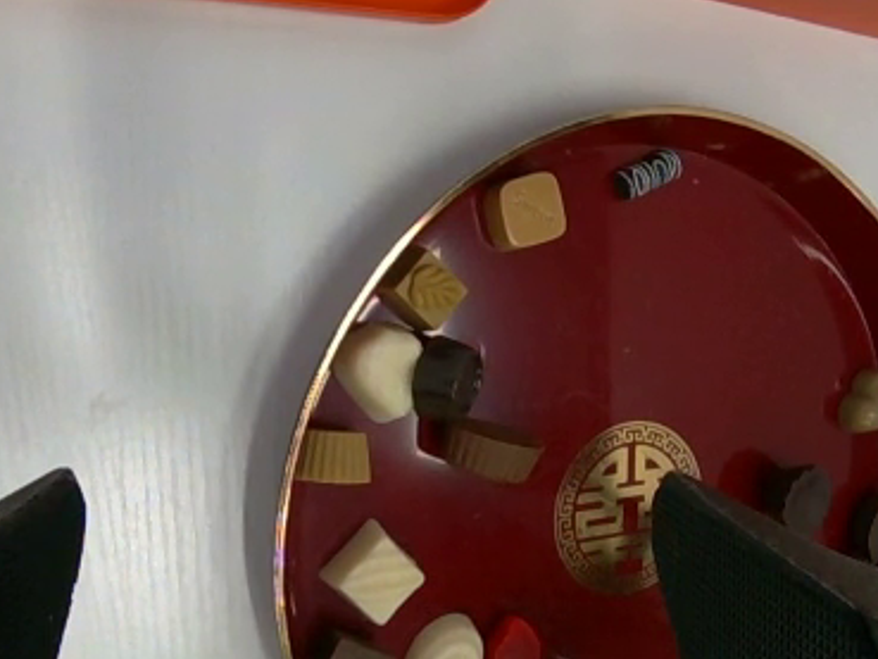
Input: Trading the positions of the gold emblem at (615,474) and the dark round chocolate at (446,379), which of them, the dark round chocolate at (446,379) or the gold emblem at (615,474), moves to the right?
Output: the dark round chocolate
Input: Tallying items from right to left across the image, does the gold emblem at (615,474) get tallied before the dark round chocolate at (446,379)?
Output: yes
